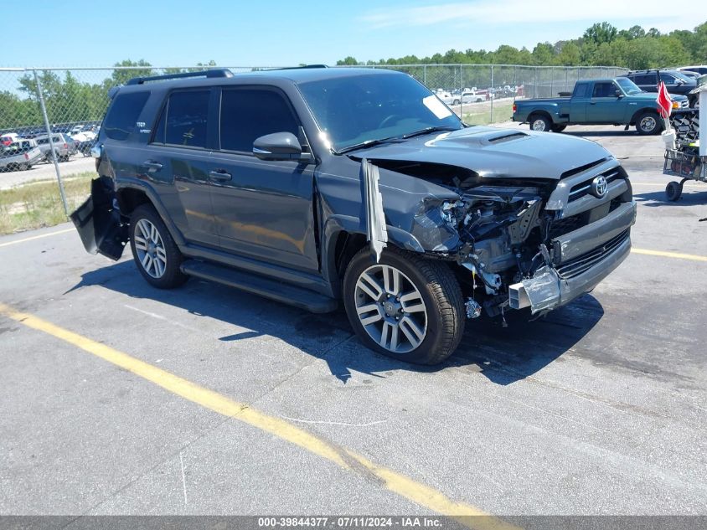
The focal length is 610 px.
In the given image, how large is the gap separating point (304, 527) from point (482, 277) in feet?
5.96

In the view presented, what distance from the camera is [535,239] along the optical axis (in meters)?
3.97

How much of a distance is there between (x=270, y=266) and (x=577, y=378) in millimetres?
2480

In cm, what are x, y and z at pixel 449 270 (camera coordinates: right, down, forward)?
(62, 4, 392)

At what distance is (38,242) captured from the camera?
917 cm

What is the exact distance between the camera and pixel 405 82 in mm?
5445

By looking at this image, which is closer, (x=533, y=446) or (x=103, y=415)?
(x=533, y=446)

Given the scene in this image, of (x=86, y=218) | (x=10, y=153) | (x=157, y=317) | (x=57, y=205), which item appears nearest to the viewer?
(x=157, y=317)

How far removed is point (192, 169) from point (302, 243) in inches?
57.7

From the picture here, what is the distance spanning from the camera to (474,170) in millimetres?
3707

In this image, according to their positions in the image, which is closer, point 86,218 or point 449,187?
point 449,187

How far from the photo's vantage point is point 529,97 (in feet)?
96.6

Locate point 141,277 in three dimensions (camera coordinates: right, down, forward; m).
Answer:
(-2.45, 0.14, 6.98)

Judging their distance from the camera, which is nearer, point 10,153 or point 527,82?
point 10,153

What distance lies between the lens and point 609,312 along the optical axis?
4.92 metres

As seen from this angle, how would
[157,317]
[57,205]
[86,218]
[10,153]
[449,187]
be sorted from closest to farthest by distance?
[449,187] → [157,317] → [86,218] → [57,205] → [10,153]

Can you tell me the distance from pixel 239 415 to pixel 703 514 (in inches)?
99.3

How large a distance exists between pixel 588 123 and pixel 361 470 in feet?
61.7

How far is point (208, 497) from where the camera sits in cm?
303

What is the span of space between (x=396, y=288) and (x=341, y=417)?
37.5 inches

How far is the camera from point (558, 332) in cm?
461

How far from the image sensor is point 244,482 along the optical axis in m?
3.13

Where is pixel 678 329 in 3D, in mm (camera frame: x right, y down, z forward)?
(2433, 483, 4537)
